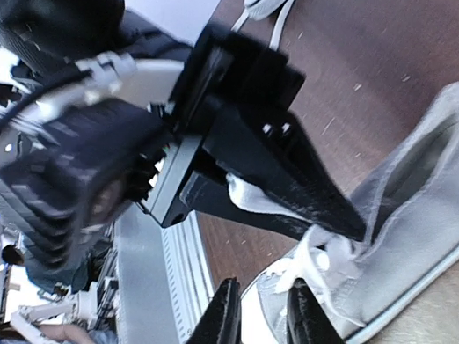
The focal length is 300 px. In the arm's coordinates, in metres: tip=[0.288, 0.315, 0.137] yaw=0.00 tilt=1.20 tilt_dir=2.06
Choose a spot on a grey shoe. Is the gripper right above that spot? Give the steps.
Grey shoe: pixel (442, 190)
Where the gripper would land: (263, 290)
Error right in the picture ≈ 0.043 m
Error up in the picture ≈ 0.038 m
Picture right, in the arm's axes = (cos(yaw), sin(yaw)) = (cos(0.00), sin(0.00)) = (1.000, 0.000)
Picture up, in the arm's axes = (-sin(yaw), cos(yaw)) = (0.000, 1.000)
Move = error right · picture right + error up · picture up = 0.043 · (1.000, 0.000) + 0.038 · (0.000, 1.000) = (0.043, 0.038) m
Goal = tip + move = (0.288, 0.315) + (0.043, 0.038) = (0.331, 0.353) m
Length of the move = √(0.043² + 0.038²) = 0.057 m
Lined up (within 0.02 m)? 0.057 ≥ 0.02, so no
